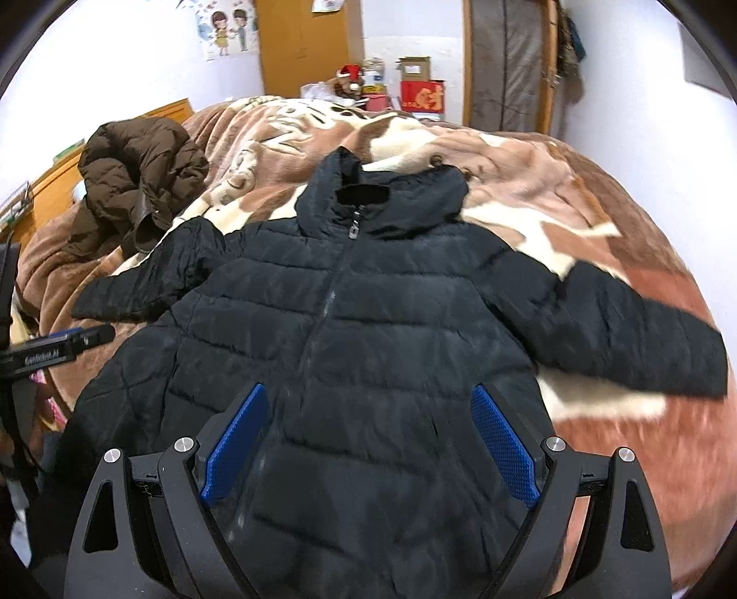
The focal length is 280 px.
Question: i need the depth for the spot at column 309, row 68
I need it in cm. Digits only.
Answer: 165.1

Question: Of the two, the spot at column 561, row 249 and the spot at column 558, row 454, which one is farther back?
Answer: spot at column 561, row 249

Question: How do the spot at column 589, row 359 and the spot at column 396, row 295 compare, which is closer to the camera?
Answer: spot at column 589, row 359

Question: What distance is the spot at column 238, row 179 from the camera at (cm)? Digits only.
Answer: 61.5

Question: Please report the distance between the lens and the spot at column 207, row 319. I need it in cm. Digits only.
Answer: 32.6

Question: For the log: distance between the spot at column 558, row 454 and the spot at column 207, row 319 (cm)? Digits only.
Answer: 37.4

